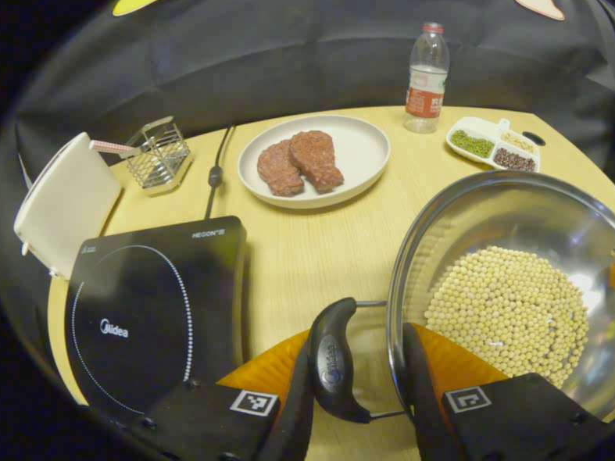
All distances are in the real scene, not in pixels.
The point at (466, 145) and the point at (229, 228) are 0.37 m apart.
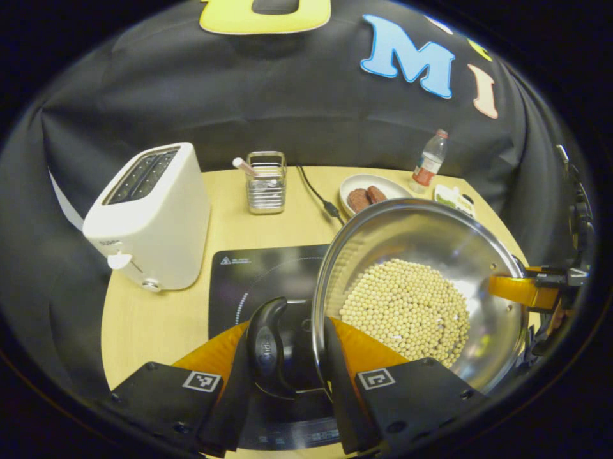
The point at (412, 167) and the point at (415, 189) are 0.16 m apart.
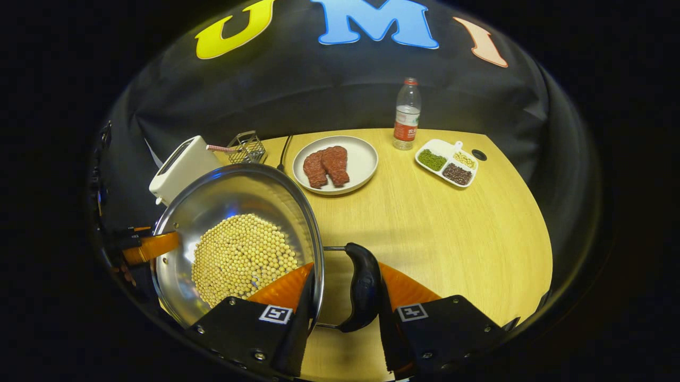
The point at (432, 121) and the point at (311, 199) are 0.49 m apart.
